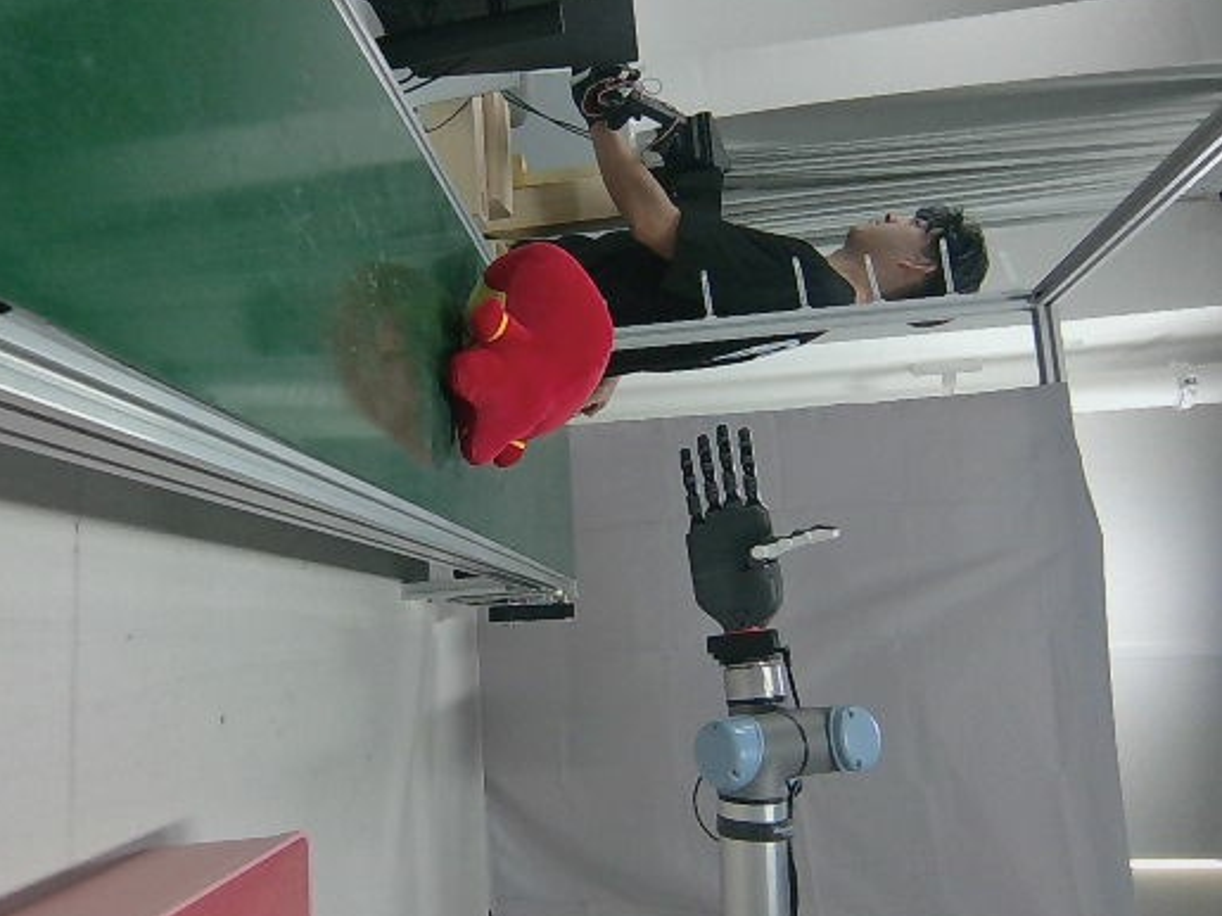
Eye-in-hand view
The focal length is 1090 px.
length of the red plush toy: 16.8 cm.
